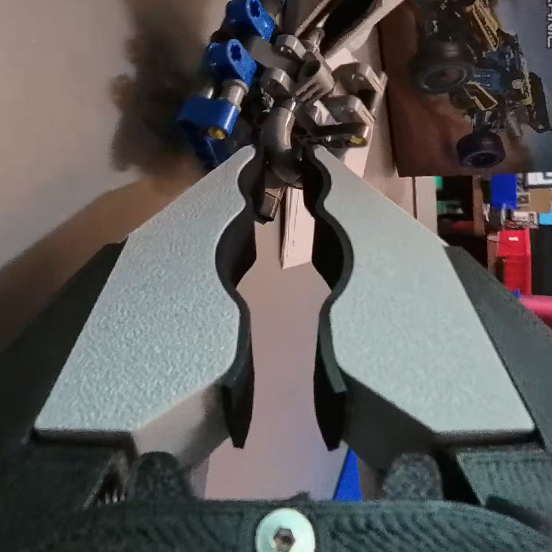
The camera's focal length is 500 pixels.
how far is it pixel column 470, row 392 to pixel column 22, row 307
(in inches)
about 3.7 in

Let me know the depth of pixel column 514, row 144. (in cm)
about 39.3 cm

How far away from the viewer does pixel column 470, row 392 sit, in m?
about 0.072 m

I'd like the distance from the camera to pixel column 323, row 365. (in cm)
about 7.6 cm

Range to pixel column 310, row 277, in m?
about 0.275 m

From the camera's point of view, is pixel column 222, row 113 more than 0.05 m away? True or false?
true

